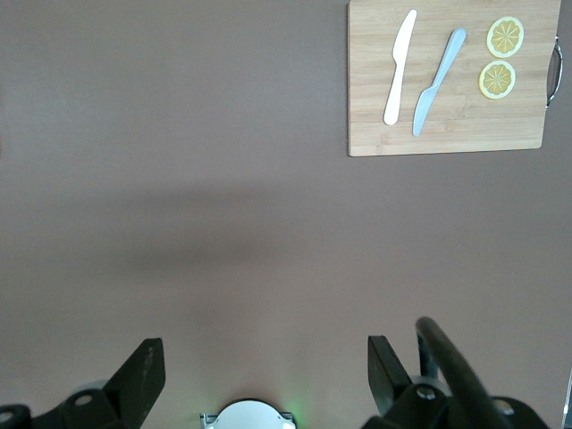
Distance (the cutting board at pixel column 446, row 80, the spot at column 419, row 43): 7.3cm
depth to the cutting board at pixel column 446, row 80: 55.0cm
estimated 3D distance, the spot at column 264, row 330 to the spot at column 313, row 277: 14.0cm
the spot at column 414, row 61 camera range: 54.2cm
